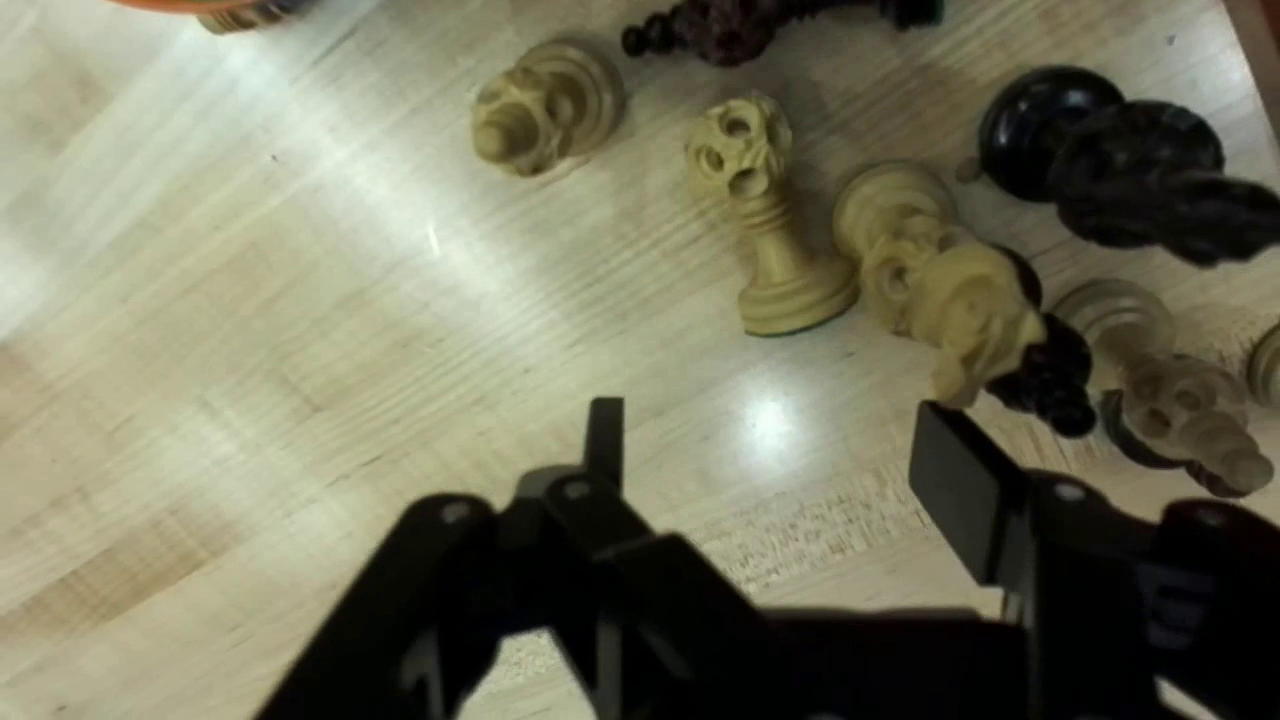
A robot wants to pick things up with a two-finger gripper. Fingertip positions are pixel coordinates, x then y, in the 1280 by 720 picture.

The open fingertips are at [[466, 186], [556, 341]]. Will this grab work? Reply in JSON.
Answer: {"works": false, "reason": "misses"}

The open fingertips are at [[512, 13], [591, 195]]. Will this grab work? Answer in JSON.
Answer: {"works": true}

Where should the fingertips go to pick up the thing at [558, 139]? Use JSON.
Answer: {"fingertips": [[495, 14], [592, 199]]}

